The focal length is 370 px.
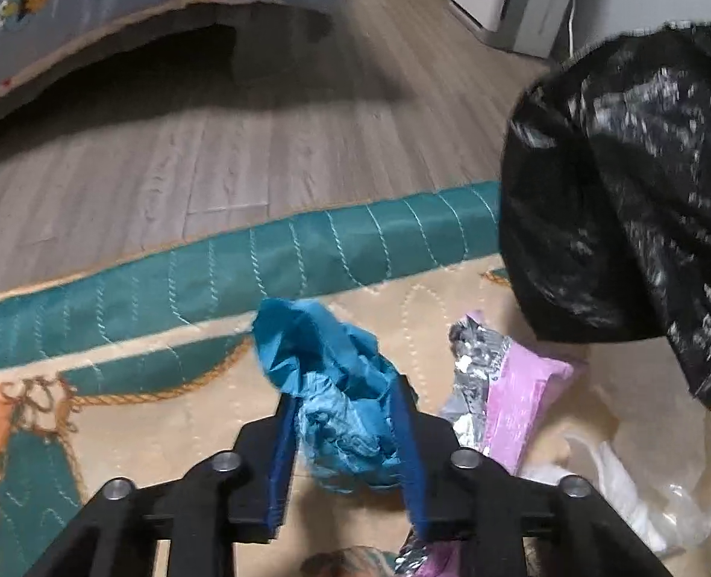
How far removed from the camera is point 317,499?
0.123m

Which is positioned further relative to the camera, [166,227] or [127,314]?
[166,227]

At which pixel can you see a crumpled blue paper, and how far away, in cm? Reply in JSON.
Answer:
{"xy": [330, 378], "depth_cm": 11.7}

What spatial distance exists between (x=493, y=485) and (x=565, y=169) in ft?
0.316

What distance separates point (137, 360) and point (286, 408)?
76 millimetres

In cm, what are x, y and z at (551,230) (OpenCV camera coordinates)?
(6.2, -1.9, 10.5)

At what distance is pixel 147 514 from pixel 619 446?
0.190 m

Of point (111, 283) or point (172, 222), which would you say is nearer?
point (111, 283)

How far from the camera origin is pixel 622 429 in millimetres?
137

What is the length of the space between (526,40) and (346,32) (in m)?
0.527

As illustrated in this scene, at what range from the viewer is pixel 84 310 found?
13.6 cm

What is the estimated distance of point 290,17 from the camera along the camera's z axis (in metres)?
0.561

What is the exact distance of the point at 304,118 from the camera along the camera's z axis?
1.948 ft

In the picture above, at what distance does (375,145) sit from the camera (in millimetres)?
567

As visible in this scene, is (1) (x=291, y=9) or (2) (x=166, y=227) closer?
(2) (x=166, y=227)

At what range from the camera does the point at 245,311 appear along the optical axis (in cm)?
14.5

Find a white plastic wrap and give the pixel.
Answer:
(643,504)

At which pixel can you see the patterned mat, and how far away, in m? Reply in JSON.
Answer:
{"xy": [167, 287], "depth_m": 0.146}

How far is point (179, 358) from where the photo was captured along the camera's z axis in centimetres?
13.5

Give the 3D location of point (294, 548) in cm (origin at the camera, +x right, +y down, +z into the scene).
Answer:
(-2.2, 9.8, 11.3)
